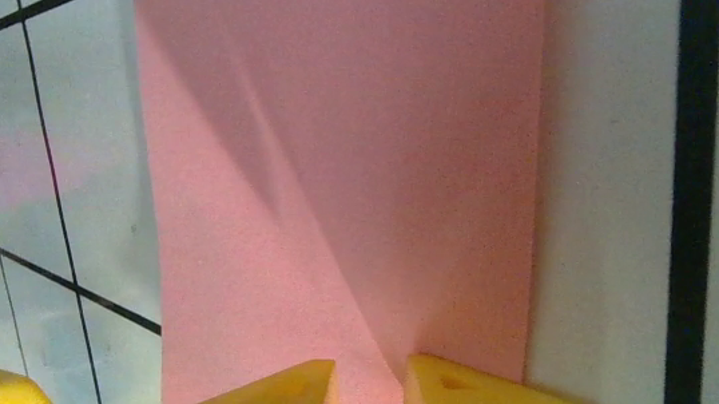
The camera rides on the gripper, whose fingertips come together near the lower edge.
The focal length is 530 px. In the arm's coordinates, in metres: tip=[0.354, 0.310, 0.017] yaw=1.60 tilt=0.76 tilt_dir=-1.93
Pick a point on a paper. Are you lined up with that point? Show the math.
Paper: at (336, 64)
Where the gripper would land if it went straight down: (387, 375)
Offset right in the picture ~ -0.008 m
Offset up in the picture ~ 0.055 m
Picture right, in the arm's axes = (cos(yaw), sin(yaw)) = (cos(1.60), sin(1.60)) = (-0.029, 1.000)
Picture up, in the arm's axes = (-sin(yaw), cos(yaw)) = (-1.000, -0.029)
Move = offset right * picture right + offset up * picture up = -0.008 * (-0.029, 1.000) + 0.055 * (-1.000, -0.029) = (-0.055, -0.010) m
Goal = tip + move = (0.354, 0.310) + (-0.055, -0.010) = (0.299, 0.300) m
Distance to move = sqrt((-0.055)**2 + (-0.010)**2) = 0.056 m
Lined up (within 0.02 m)? 0.056 >= 0.02, so no
